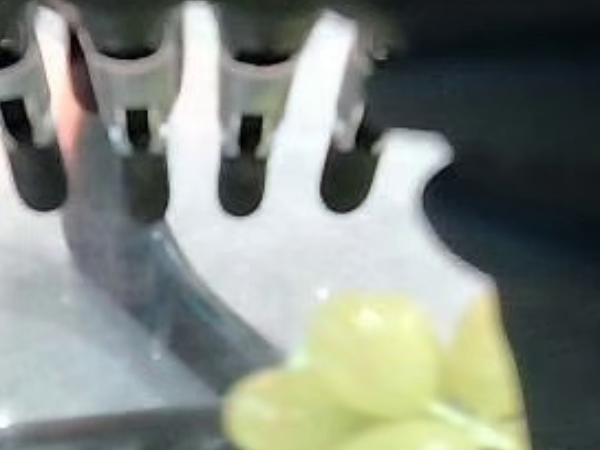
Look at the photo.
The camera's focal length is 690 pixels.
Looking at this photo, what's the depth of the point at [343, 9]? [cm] about 7.2 cm
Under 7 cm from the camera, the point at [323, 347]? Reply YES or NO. NO
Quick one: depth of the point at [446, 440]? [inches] about 5.9 in
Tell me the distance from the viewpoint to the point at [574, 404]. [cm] about 6.5 cm
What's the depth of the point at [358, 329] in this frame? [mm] about 151 mm
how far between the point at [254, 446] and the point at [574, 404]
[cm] about 10.3 cm
